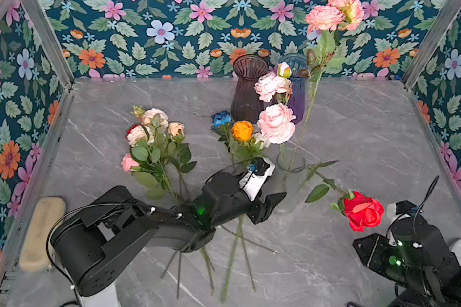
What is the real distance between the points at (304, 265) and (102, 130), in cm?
68.5
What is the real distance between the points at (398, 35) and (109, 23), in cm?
90.1
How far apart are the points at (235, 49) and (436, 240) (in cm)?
78.9
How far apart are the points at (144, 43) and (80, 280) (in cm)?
82.1
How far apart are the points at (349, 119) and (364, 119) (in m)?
0.045
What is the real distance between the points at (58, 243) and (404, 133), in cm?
98.8
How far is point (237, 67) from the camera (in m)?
0.978
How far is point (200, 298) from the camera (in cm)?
80.2
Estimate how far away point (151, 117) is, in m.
1.011
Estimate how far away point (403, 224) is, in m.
0.586
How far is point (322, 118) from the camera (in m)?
1.120
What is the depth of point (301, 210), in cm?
93.2
